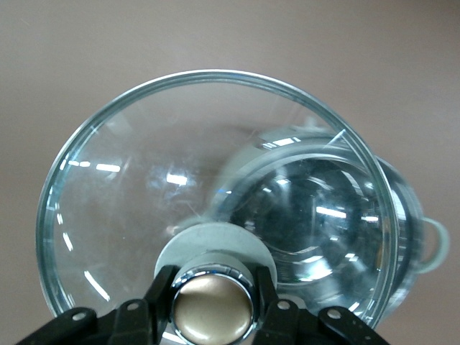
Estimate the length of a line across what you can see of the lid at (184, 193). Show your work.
True size ≈ 22.4 cm
Opposite edges: (43, 188), (391, 201)
Size in the image = sqrt((391 - 43)^2 + (201 - 188)^2) = 348 px
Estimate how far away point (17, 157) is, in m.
0.405
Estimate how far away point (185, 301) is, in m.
0.127
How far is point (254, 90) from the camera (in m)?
0.346
